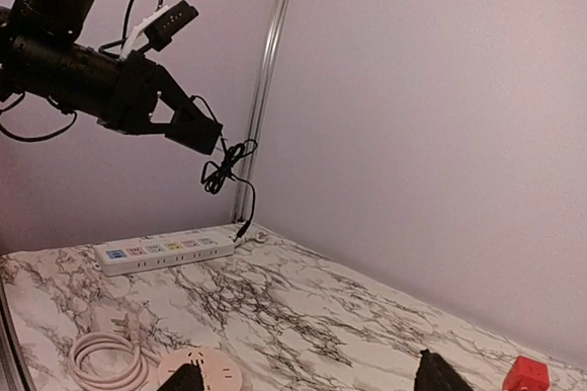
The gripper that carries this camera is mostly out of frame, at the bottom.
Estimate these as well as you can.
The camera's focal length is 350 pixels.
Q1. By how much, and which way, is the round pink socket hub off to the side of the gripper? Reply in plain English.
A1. For the fingers to line up with the round pink socket hub, the hand should shift 9.2 centimetres left.

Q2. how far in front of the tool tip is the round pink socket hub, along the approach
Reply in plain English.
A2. The approach depth from the fingertips to the round pink socket hub is about 18.7 centimetres.

